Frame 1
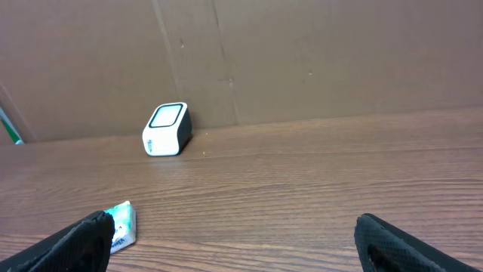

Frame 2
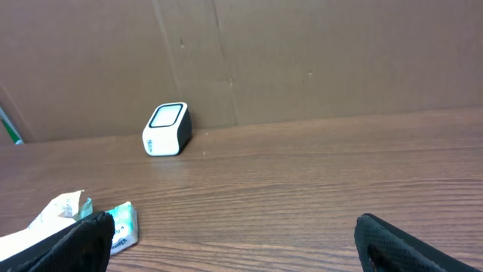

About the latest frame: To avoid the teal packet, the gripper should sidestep right.
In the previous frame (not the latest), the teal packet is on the left.
